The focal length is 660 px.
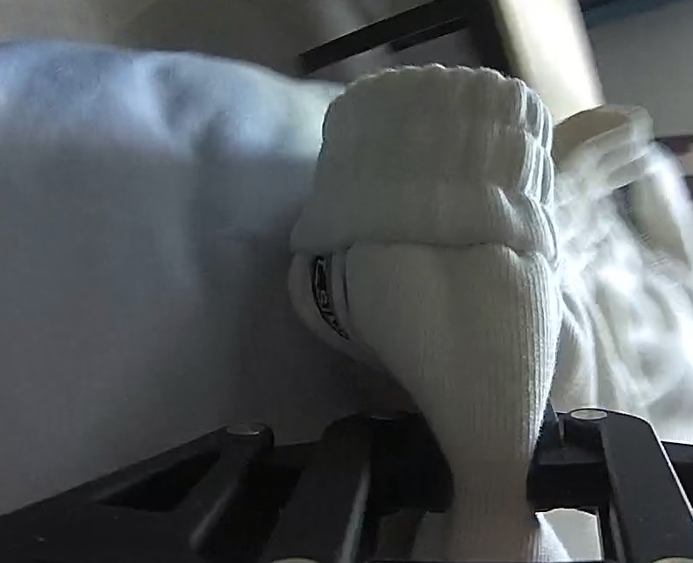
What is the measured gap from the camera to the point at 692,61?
1566 millimetres

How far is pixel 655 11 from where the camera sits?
5.202 feet

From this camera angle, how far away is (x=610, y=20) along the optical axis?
61.96 inches

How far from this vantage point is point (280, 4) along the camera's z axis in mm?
1178

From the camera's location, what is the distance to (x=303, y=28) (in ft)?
4.01

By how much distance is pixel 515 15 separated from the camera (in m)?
0.96

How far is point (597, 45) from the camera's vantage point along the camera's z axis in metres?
1.70
